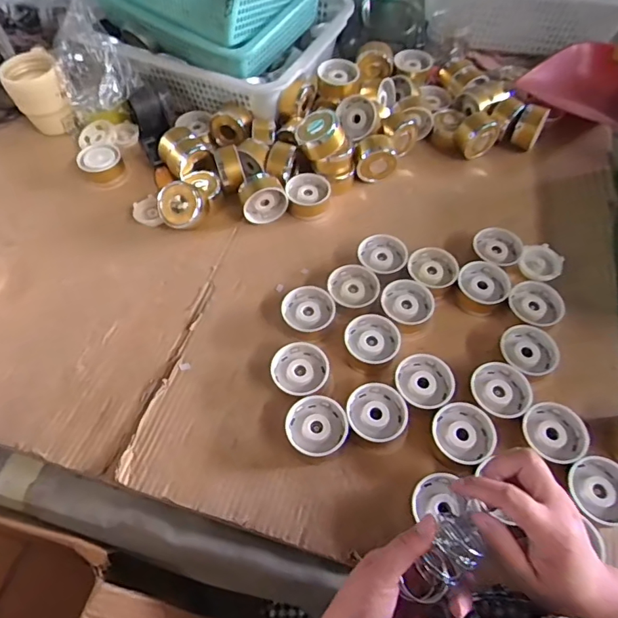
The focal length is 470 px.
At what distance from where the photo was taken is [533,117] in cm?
66.2

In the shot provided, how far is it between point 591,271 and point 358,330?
0.985 ft

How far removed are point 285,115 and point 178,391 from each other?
1.493 feet

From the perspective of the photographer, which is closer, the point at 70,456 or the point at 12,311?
the point at 70,456

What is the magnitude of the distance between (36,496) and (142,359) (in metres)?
0.184

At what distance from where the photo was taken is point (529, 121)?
2.177ft

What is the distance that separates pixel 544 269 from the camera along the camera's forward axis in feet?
1.966

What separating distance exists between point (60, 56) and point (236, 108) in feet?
0.953

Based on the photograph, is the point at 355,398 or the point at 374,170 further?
the point at 374,170

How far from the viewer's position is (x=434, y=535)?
13.87 inches

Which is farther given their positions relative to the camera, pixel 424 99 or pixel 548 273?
pixel 424 99

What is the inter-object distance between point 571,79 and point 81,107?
76.7cm

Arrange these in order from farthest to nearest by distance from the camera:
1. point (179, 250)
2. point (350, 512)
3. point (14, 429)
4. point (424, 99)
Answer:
point (424, 99)
point (179, 250)
point (14, 429)
point (350, 512)

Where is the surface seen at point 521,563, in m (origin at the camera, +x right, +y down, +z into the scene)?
(0.157, 0.188, 0.347)

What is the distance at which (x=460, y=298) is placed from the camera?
1.972 feet

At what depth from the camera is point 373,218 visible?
70.8 centimetres

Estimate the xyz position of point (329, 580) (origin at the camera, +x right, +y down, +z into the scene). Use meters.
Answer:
(0.020, 0.275, 0.477)

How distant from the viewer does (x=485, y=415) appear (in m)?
0.509

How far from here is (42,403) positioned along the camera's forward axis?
0.559m

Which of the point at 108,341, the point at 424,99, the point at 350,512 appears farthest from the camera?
the point at 424,99

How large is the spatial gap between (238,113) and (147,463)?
52.0 centimetres

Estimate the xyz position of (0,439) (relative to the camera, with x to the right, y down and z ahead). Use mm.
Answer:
(-348, 147, 533)

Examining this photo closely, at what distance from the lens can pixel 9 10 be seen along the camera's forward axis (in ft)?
3.084
